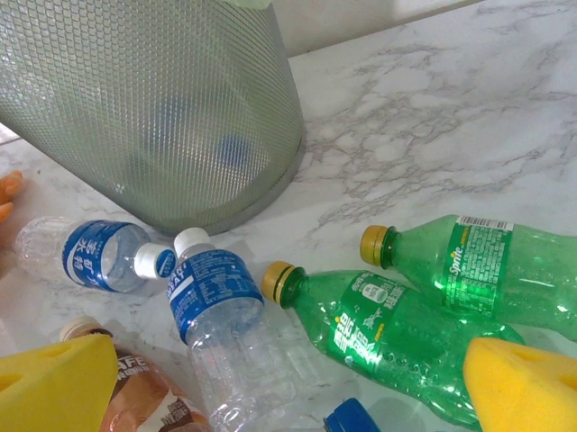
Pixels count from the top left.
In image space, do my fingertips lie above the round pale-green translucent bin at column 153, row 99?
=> no
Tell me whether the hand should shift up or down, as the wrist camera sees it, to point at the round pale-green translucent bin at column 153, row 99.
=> up
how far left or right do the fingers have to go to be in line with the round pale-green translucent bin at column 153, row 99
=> 84 mm left
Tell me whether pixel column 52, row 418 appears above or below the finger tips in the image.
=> below
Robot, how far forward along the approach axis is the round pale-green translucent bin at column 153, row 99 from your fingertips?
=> 154 mm
